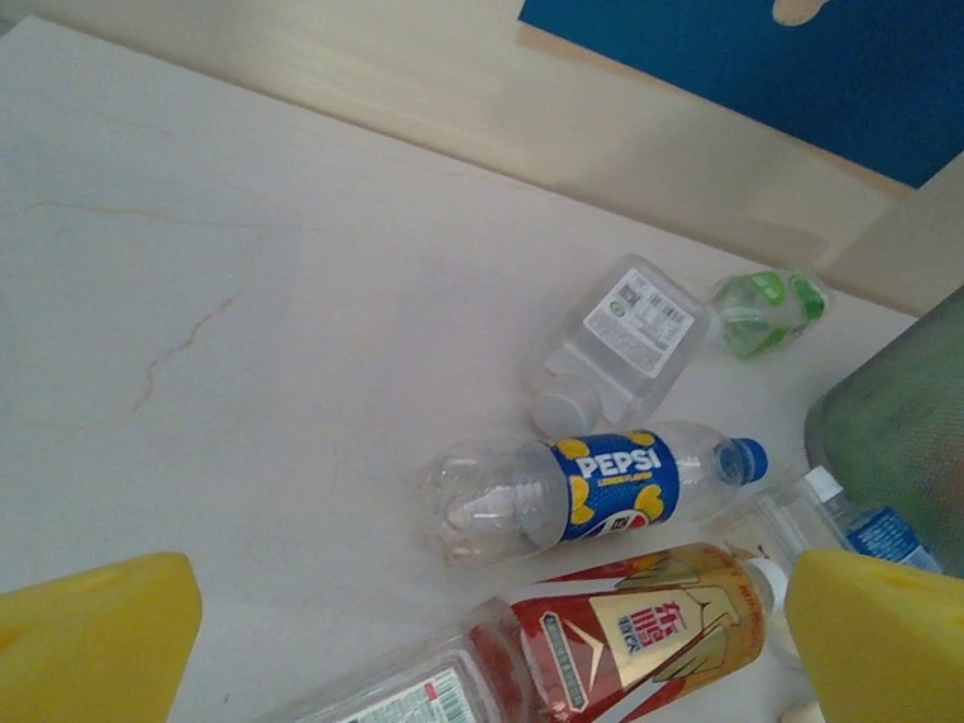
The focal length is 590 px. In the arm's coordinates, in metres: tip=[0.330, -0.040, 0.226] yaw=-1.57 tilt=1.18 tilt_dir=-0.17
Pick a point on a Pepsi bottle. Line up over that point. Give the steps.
Pepsi bottle: pixel (603, 485)
Spot straight below the gripper: below the image
Gap right in the image ~ 0.124 m
Gap up in the image ~ 0.116 m
Image right, in the arm's axes = (cos(yaw), sin(yaw)) = (cos(-1.57), sin(-1.57)) = (0.001, -1.000)
Image up, in the arm's axes = (-sin(yaw), cos(yaw)) = (1.000, 0.001)
Move = gap right * image right + gap up * image up = 0.124 * (0.001, -1.000) + 0.116 * (1.000, 0.001) = (0.116, -0.124) m
Target = tip + move = (0.330, -0.040) + (0.116, -0.124) = (0.446, -0.164) m
Distance to move = sqrt(0.116**2 + (-0.124)**2) = 0.170 m
Lined up to begin with (within 0.02 m)? 0.170 >= 0.02, so no
